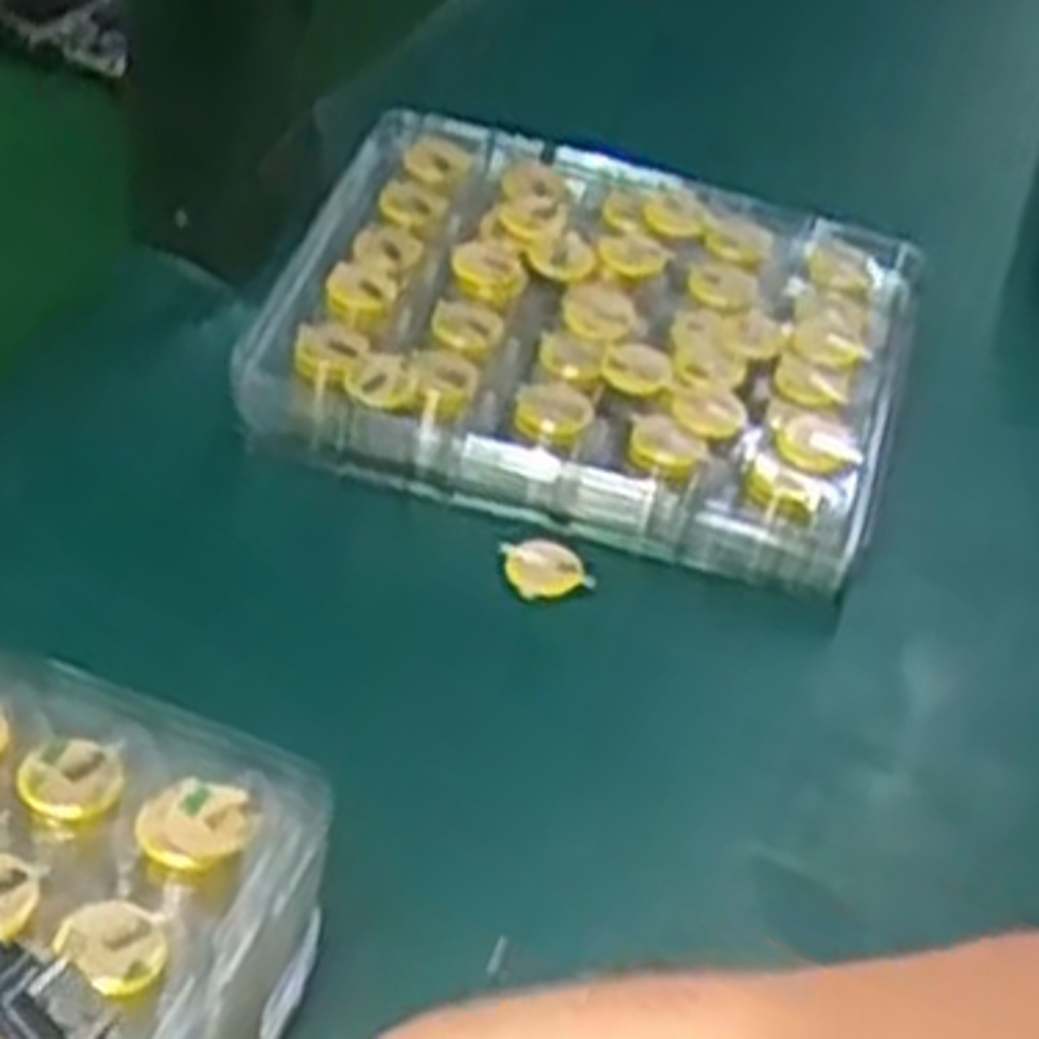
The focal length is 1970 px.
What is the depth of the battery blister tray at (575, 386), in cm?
57.4
